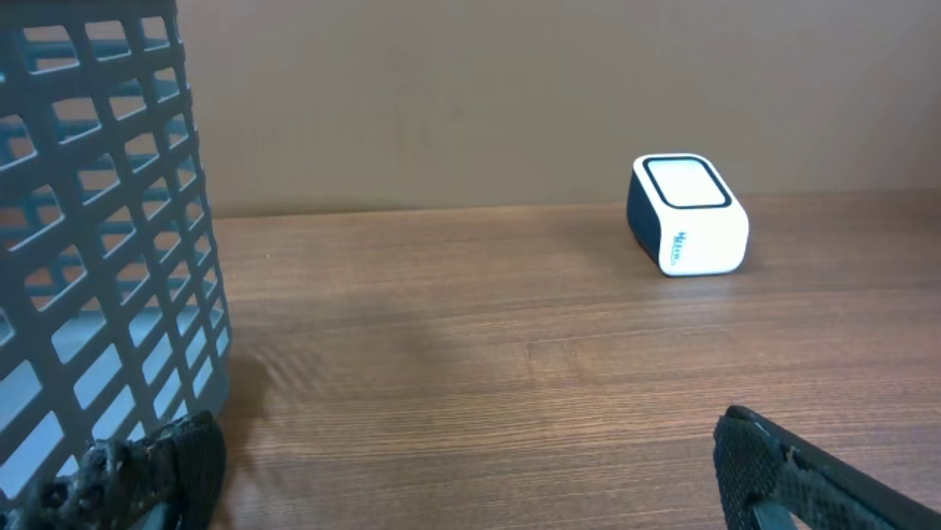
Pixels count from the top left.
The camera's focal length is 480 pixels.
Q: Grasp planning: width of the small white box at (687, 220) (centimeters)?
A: 11.4 cm
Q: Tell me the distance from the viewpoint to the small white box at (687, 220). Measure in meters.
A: 0.450 m
